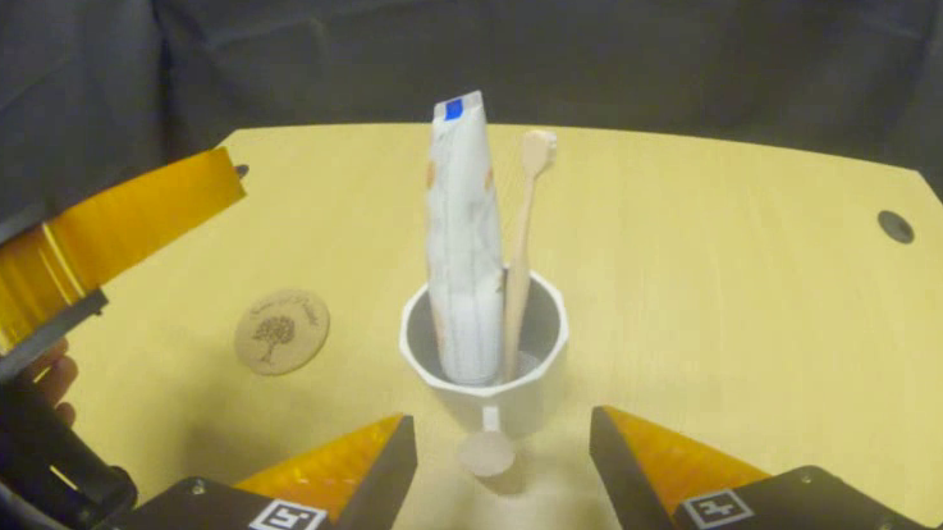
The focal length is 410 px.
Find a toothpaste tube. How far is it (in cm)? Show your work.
Pixel: (463, 213)
Opposite edges: (428, 239), (500, 238)
Size in the image = sqrt((500 - 428)**2 + (239 - 238)**2) = 72 px
True size ~ 3.2 cm
Depth = focal length * true size / size in the image = 410 * 3.2 / 72 = 18.2 cm
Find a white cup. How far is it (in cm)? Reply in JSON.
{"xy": [503, 407], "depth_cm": 17.9}
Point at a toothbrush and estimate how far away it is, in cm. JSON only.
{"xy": [538, 138], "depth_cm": 15.5}
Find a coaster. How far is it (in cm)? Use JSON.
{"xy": [282, 330], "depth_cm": 30.3}
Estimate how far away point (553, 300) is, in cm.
19.7
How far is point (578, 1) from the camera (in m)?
0.425
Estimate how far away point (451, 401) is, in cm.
18.2
